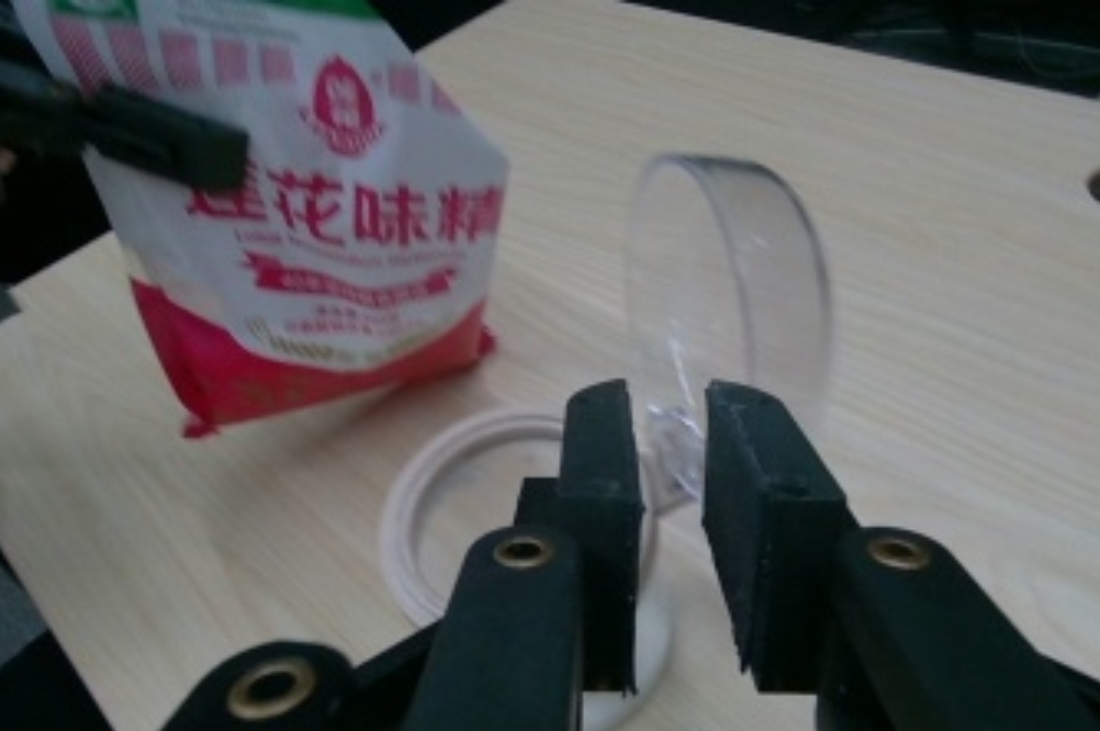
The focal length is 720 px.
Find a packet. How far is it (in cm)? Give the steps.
Pixel: (311, 278)
Endpoints: (121, 232), (447, 99)
Size in pixels = sqrt((447 - 121)^2 + (232 - 99)^2) = 352 px
Physical size: about 11.8 cm
Depth = focal length * physical size / size in pixels = 720 * 11.8 / 352 = 24.1 cm
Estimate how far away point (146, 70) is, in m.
0.203
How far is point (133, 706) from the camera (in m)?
0.275
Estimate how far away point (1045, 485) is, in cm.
28.4
